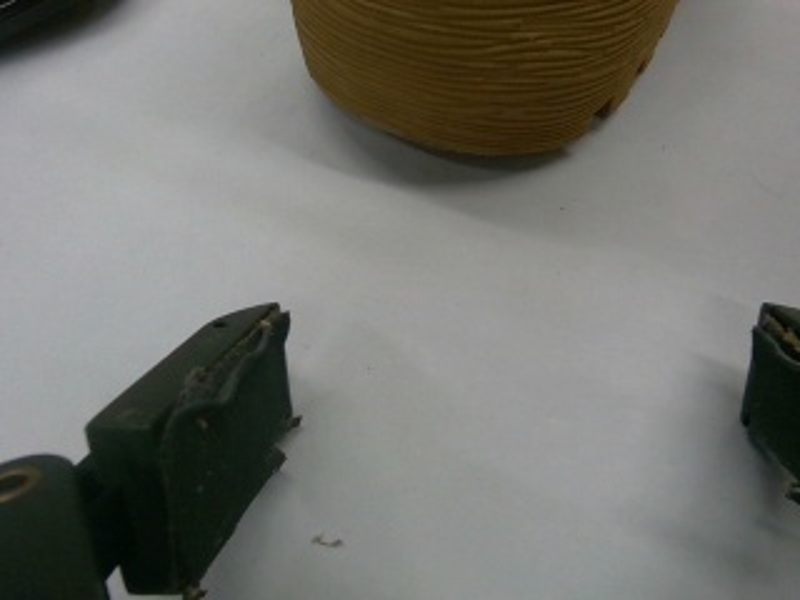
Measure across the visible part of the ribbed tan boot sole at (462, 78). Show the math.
True span: about 7.4 cm
Edge pixels: (313, 78), (636, 78)
Span in the image = 636 - 313 = 323 px
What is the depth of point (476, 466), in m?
0.10
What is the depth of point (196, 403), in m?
0.06
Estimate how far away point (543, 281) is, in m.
0.12
